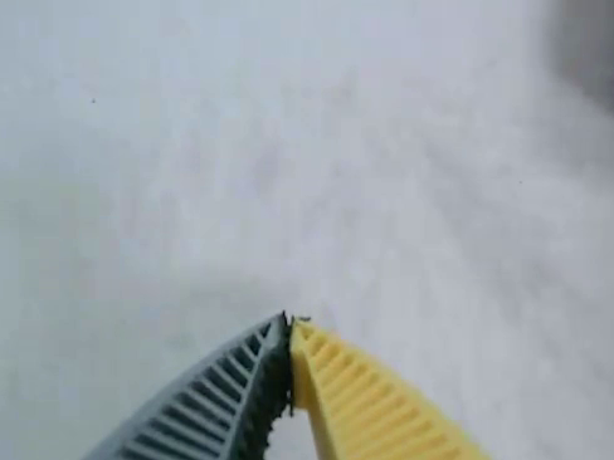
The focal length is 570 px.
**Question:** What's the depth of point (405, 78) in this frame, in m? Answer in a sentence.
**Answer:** Measured from the camera, point (405, 78) is 0.197 meters away.

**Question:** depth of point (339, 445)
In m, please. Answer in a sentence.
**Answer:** In this image, the depth of point (339, 445) is roughly 0.095 meters.

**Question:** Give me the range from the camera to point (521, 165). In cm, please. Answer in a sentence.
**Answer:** The estimated depth of point (521, 165) from the camera is 17.9 centimeters.

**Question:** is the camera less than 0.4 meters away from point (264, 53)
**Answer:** Yes

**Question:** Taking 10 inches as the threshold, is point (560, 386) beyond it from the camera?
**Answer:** No

